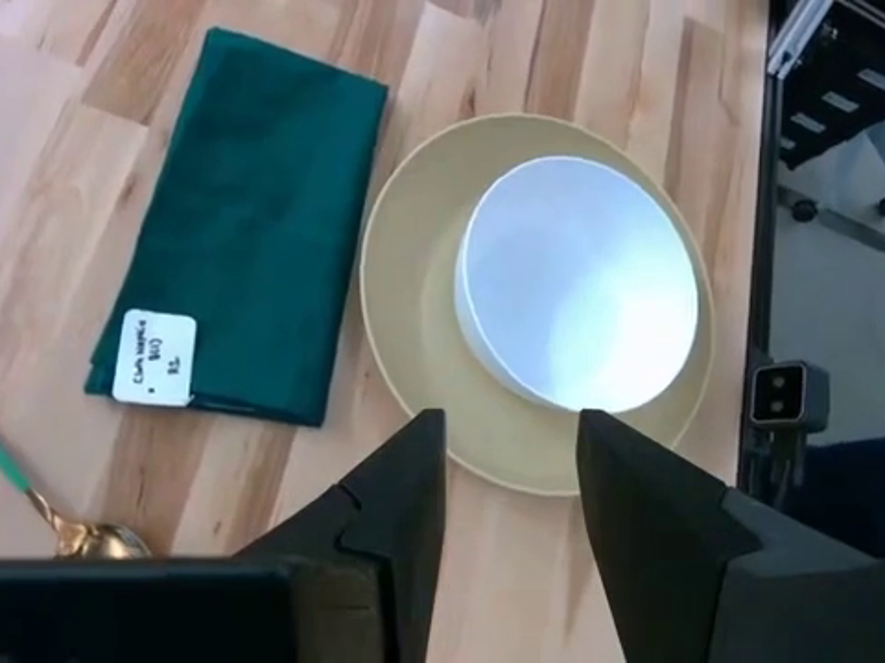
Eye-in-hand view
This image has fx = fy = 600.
**Which side should I shove the napkin located at [240, 264] from, right or left, so it slides out of the frame across the closer side edge?**
Right.

**Sweeping your eyes across from the right edge, would the white tag located at [155, 358] be seen before or after the midpoint?**
After.

**Before grasping, the arm should get the white tag located at [155, 358] into the image centre. Should the camera yaw right or left?**
Left.

